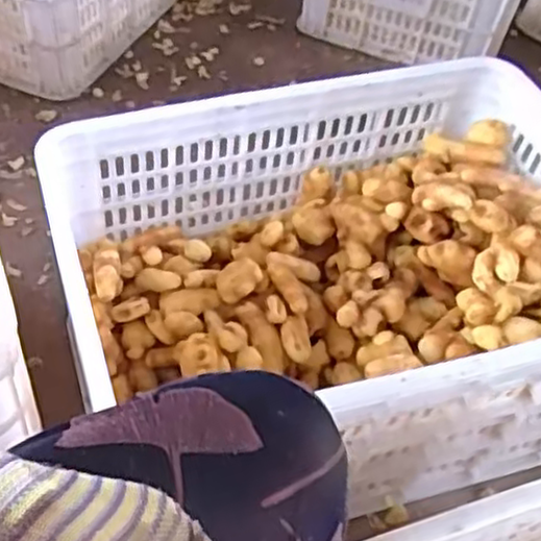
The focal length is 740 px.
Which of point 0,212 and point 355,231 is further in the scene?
point 0,212

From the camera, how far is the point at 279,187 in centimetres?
86.8

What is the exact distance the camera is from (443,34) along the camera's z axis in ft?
4.069

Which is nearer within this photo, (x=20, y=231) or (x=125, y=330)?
(x=125, y=330)

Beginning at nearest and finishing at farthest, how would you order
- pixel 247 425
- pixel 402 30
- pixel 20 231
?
pixel 247 425
pixel 20 231
pixel 402 30

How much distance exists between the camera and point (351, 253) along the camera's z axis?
84.6 centimetres

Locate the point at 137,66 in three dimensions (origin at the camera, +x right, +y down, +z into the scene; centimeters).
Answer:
(-22.8, -35.0, 124.1)

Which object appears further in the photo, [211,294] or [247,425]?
[211,294]

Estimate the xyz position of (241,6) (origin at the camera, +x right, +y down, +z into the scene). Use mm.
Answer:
(-55, -494, 1377)

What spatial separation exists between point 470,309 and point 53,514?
625 millimetres

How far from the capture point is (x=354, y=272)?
0.831 metres

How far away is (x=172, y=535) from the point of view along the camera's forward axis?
23.8 centimetres

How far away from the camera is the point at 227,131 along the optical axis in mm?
778

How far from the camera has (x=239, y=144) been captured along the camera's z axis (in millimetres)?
798

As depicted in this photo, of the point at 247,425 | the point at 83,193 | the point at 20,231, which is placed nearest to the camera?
the point at 247,425

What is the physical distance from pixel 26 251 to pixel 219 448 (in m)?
0.652

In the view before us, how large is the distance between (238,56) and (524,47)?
53.7cm

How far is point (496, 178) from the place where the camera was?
82.1cm

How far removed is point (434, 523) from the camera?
49.8 centimetres

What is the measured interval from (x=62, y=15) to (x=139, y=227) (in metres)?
0.404

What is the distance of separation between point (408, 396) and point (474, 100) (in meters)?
0.414

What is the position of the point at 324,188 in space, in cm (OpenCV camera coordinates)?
(6.1, -9.5, 86.5)

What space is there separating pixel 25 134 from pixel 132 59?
259 mm
